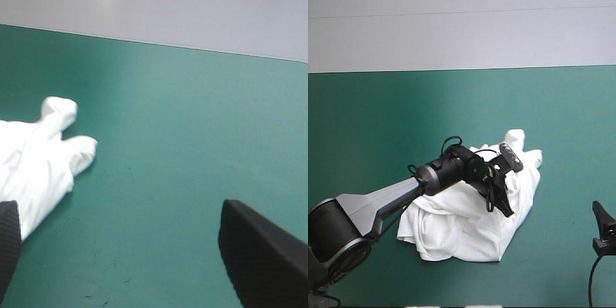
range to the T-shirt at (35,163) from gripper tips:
32.2 cm
